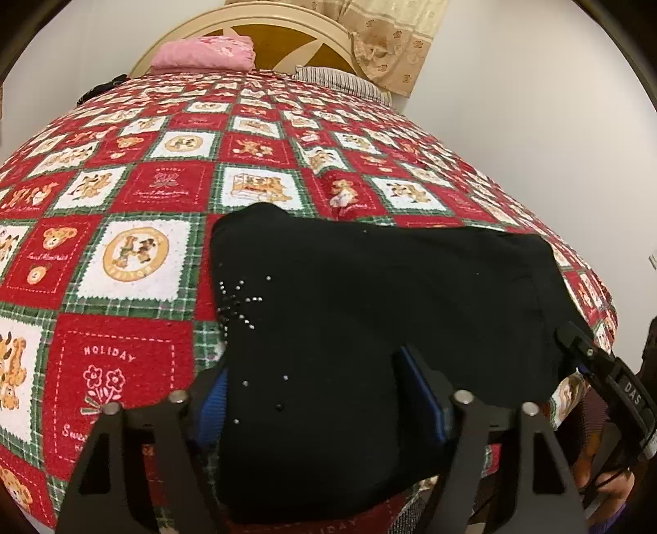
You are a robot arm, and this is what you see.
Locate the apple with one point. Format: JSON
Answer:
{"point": null}
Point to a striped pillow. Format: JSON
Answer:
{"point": [341, 82]}
